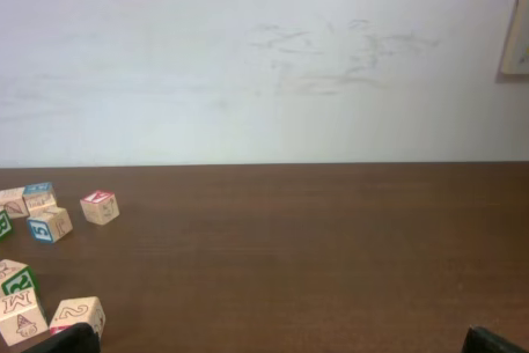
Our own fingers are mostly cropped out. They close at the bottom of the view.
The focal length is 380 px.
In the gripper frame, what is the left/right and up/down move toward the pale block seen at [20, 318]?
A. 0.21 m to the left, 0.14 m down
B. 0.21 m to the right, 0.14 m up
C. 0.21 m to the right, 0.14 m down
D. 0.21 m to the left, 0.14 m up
A. 0.21 m to the left, 0.14 m down
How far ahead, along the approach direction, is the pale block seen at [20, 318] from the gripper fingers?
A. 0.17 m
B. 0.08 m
A. 0.17 m
